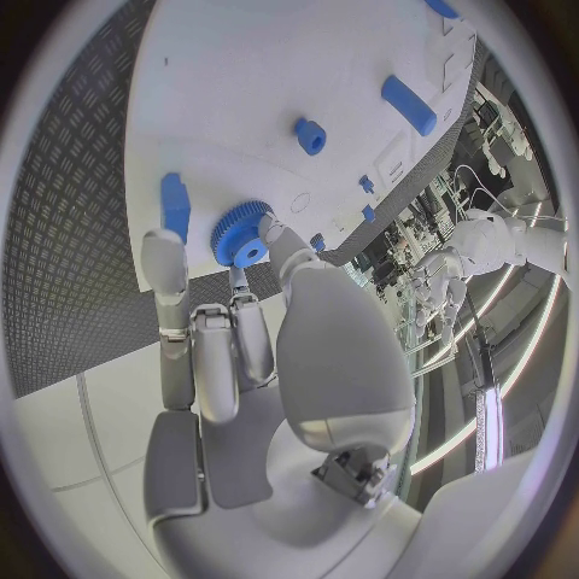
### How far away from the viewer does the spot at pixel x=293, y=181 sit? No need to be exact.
5 in

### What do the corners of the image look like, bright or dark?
Dark, with heavy vignetting

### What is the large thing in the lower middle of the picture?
A robot hand

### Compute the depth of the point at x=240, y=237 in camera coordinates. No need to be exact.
5 in

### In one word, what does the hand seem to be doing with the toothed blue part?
Grasping

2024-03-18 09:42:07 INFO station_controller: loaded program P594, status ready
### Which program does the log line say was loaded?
The log line says program P594 was loaded.

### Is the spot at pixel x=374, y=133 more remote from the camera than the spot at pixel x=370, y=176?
no

